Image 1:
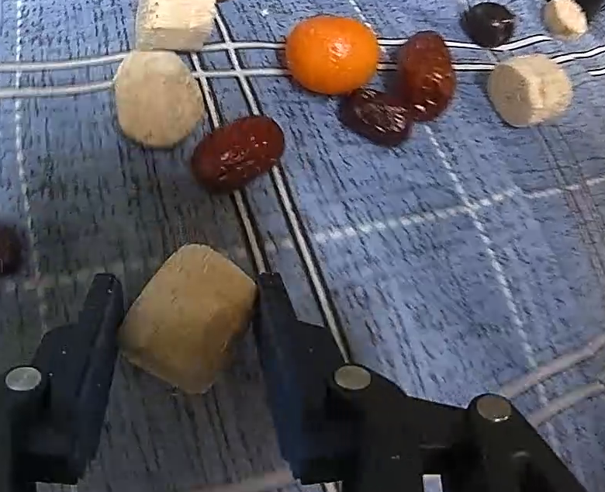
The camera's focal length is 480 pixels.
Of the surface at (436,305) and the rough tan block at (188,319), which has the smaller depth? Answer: The rough tan block at (188,319).
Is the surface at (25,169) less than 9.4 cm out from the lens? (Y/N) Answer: N.
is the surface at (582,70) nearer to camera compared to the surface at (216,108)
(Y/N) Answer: N.
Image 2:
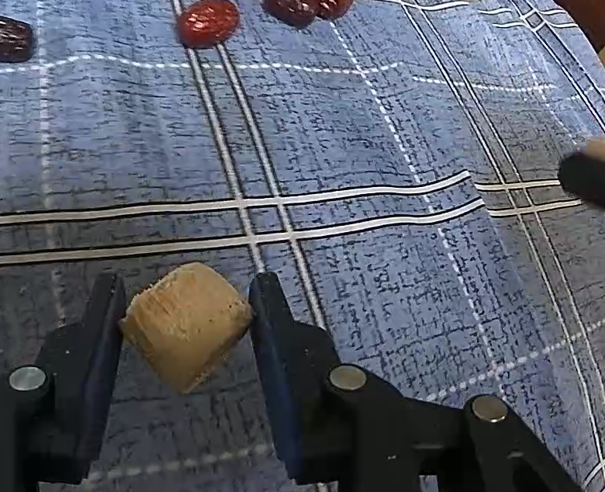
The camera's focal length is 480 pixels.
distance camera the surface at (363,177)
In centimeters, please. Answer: 20.0 cm.
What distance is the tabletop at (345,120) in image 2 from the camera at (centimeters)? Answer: 21.1 cm.
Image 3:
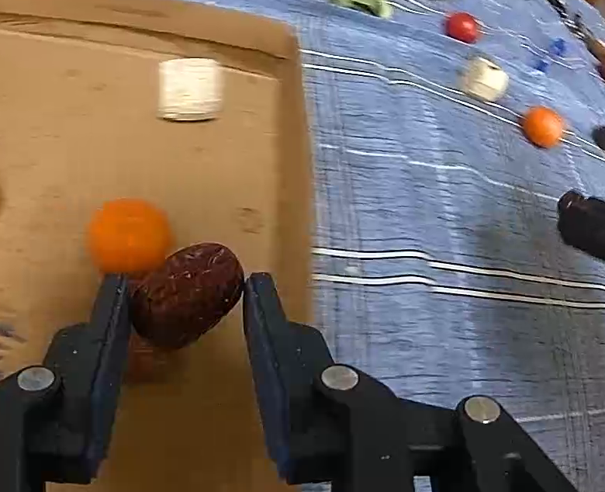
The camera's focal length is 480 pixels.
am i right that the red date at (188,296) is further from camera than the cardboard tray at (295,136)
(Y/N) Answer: N.
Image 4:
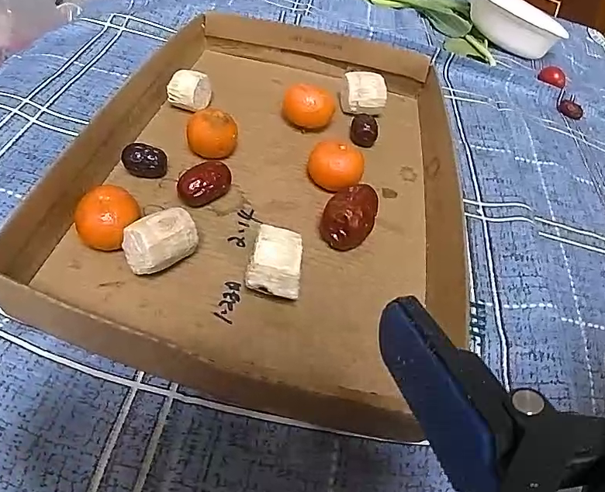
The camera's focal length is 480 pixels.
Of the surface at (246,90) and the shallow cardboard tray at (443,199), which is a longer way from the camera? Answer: The surface at (246,90).
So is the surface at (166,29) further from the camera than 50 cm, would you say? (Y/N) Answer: N.
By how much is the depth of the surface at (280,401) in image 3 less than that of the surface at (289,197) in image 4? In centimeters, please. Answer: 19.9 cm.
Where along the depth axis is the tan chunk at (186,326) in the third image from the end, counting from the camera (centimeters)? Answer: 9.9 cm.
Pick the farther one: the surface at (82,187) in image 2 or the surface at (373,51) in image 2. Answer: The surface at (373,51) in image 2.
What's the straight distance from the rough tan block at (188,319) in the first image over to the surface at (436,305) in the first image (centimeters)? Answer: 9.0 cm.
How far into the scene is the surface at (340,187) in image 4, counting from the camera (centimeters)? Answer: 27.9 cm.
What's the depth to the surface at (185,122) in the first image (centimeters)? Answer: 14.2 cm.
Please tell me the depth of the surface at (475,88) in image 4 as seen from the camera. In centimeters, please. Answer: 43.6 cm.
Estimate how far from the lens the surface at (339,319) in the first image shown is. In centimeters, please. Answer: 14.9 cm.
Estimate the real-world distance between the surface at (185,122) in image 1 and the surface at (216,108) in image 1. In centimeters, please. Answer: 2.5 cm.
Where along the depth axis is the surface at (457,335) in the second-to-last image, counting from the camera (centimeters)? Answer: 23.6 cm.
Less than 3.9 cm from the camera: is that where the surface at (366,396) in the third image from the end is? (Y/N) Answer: N.
